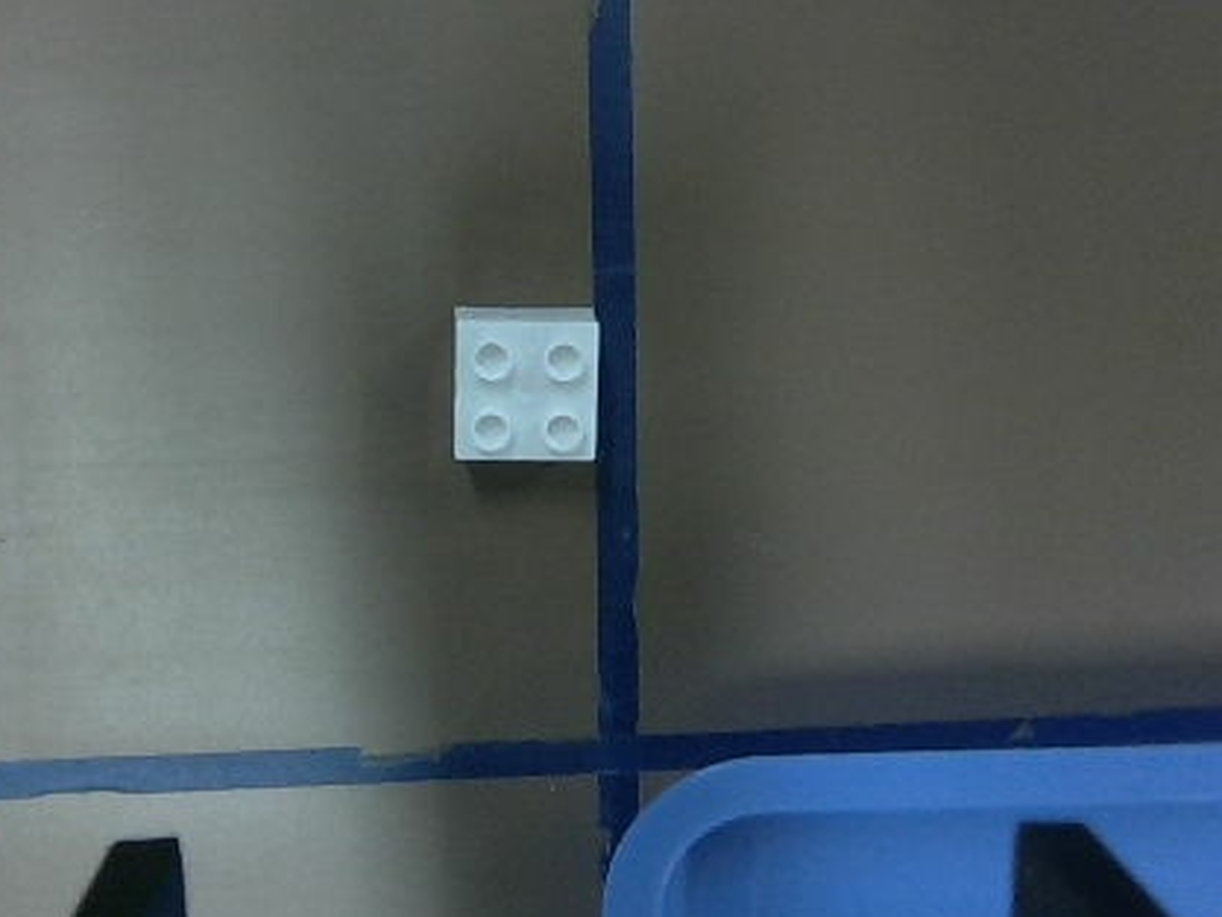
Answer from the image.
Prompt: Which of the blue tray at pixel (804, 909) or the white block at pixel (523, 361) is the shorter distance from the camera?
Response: the white block

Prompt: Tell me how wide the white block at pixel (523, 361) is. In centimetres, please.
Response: 3.1 centimetres

